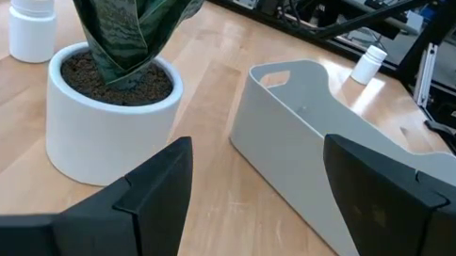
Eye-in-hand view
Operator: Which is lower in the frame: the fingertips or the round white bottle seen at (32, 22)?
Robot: the fingertips
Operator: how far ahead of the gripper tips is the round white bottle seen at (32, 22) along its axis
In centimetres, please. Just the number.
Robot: 20.3
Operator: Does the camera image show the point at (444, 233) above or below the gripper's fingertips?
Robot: below
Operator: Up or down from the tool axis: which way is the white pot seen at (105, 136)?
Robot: down
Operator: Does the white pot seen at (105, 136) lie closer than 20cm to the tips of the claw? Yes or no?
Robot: yes
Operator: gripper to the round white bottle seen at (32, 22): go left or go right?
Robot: left
